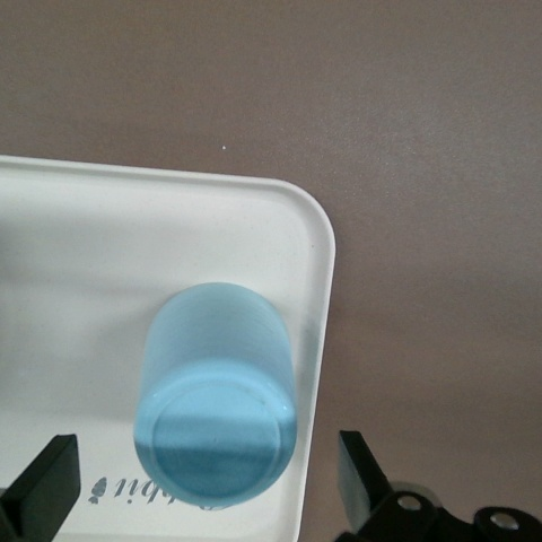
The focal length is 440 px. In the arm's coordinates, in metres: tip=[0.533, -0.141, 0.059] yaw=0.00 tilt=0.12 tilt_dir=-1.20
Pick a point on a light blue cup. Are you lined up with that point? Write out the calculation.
Light blue cup: at (216, 424)
Going straight down, the gripper lands at: (210, 441)
Error right in the picture ≈ 0.003 m
Error up in the picture ≈ 0.022 m
Picture right, in the arm's axes = (cos(yaw), sin(yaw)) = (cos(0.00), sin(0.00)) = (1.000, 0.000)
Picture up, in the arm's axes = (-sin(yaw), cos(yaw)) = (0.000, 1.000)
Move = error right · picture right + error up · picture up = 0.003 · (1.000, 0.000) + 0.022 · (0.000, 1.000) = (0.003, 0.022) m
Target = tip + move = (0.533, -0.141) + (0.003, 0.022) = (0.536, -0.119) m
Length of the move = √(0.003² + 0.022²) = 0.022 m
Lined up (within 0.02 m)? 0.022 ≥ 0.02, so no
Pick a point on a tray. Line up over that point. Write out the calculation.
Tray: at (45, 262)
Going straight down, the gripper lands at: (210, 441)
Error right in the picture ≈ -0.081 m
Error up in the picture ≈ 0.059 m
Picture right, in the arm's axes = (cos(yaw), sin(yaw)) = (cos(0.00), sin(0.00)) = (1.000, 0.000)
Picture up, in the arm's axes = (-sin(yaw), cos(yaw)) = (0.000, 1.000)
Move = error right · picture right + error up · picture up = -0.081 · (1.000, 0.000) + 0.059 · (0.000, 1.000) = (-0.081, 0.059) m
Target = tip + move = (0.533, -0.141) + (-0.081, 0.059) = (0.452, -0.082) m
Length of the move = √((-0.081)² + 0.059²) = 0.100 m
Lined up to begin with (within 0.02 m)? 0.100 ≥ 0.02, so no
